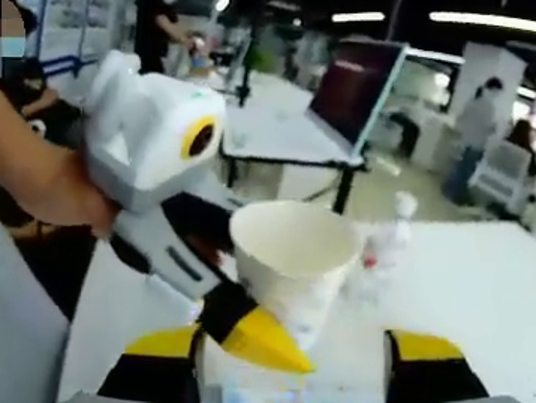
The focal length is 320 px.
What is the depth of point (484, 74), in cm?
438.3
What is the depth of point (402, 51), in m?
0.52
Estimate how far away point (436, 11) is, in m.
4.33
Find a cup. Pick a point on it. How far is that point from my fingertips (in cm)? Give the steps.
Where the fingertips would meet: at (314, 320), depth: about 12.8 cm
Cup: at (295, 249), depth: about 16.4 cm
Ahead = object depth - fingertip depth = 16.4 - 12.8 = 3.6 cm
Right of the fingertips: about -0.7 cm
Down from the fingertips: about -2.5 cm
Total distance = sqrt(ahead^2 + right^2 + down^2) = sqrt(3.6^2 + (-0.7)^2 + (-2.5)^2) = 4.4 cm
